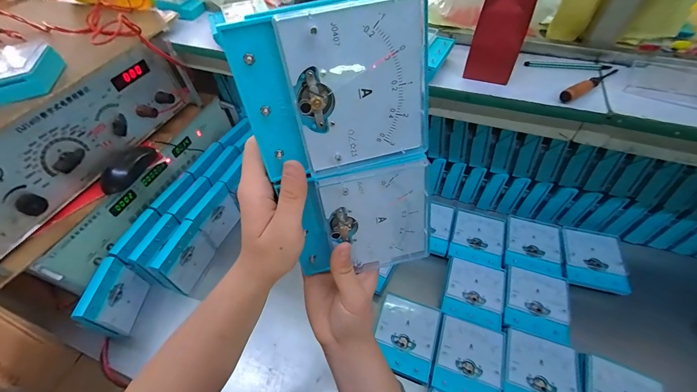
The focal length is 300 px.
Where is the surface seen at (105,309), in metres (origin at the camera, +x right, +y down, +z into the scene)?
(-0.394, 0.185, 0.494)

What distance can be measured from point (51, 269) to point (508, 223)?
0.81 metres

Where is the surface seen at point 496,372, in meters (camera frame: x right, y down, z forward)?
(0.222, 0.264, 0.457)

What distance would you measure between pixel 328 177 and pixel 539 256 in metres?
0.54

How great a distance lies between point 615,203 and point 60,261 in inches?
38.41

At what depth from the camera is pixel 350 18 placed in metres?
0.17

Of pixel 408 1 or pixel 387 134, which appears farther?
pixel 387 134

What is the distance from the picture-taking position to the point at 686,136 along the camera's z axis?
38.7 centimetres

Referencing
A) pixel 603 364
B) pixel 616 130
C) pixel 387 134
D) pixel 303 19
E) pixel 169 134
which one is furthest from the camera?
pixel 169 134

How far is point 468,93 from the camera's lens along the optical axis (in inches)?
17.59

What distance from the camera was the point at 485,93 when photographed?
0.44 metres

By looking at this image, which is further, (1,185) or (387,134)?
(1,185)

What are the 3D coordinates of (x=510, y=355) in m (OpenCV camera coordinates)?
(0.247, 0.244, 0.465)

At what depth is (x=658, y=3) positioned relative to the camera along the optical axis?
46.0cm

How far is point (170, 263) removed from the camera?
53.3cm

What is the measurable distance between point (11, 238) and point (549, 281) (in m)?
0.89

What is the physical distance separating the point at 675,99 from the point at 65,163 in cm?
90.8

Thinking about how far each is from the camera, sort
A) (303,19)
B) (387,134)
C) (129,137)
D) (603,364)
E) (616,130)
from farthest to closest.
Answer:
(129,137) → (603,364) → (616,130) → (387,134) → (303,19)

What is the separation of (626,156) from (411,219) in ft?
1.58

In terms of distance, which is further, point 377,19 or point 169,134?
point 169,134

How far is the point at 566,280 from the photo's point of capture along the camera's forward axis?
21.27 inches

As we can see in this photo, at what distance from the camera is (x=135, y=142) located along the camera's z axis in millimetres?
603

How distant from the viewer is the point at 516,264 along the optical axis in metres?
0.57
